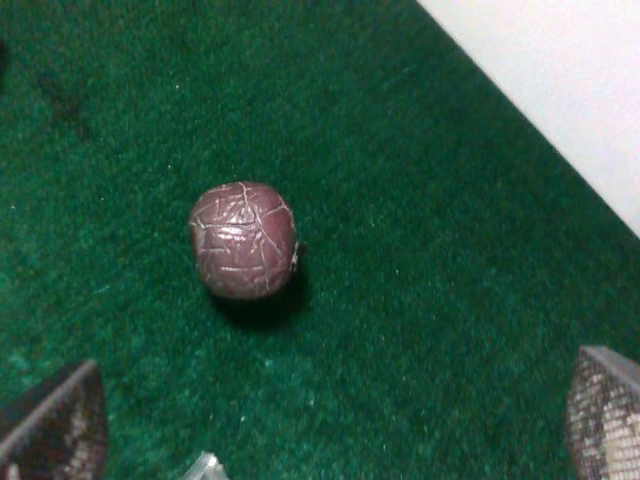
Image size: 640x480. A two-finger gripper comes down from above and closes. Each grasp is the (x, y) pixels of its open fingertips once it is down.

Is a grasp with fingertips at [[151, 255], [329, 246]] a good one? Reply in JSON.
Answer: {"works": true}

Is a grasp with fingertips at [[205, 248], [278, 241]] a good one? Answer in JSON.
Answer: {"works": false, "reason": "too_narrow"}

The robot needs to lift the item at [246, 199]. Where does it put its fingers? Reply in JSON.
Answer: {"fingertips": [[168, 252], [312, 238]]}

